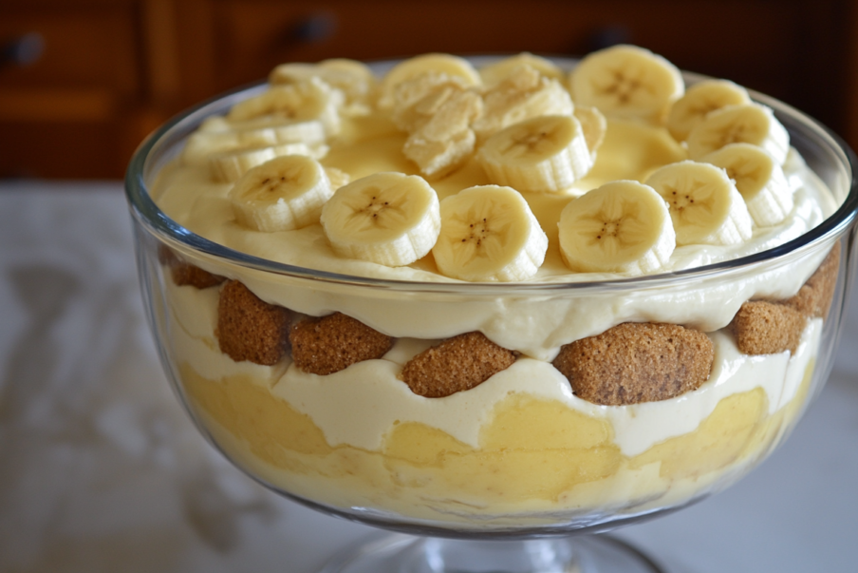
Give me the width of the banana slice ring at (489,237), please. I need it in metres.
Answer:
0.030 m
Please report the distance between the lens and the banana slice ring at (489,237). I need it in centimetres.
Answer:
43.1 cm
